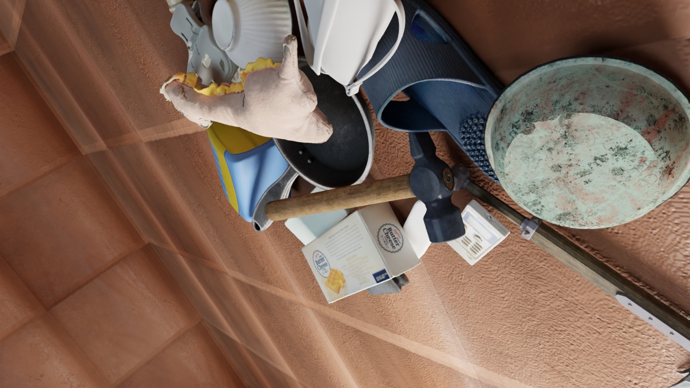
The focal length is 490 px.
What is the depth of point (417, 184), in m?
0.608
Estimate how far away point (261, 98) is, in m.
0.577
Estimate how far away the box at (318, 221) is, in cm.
82.0
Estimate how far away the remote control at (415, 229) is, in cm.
66.6
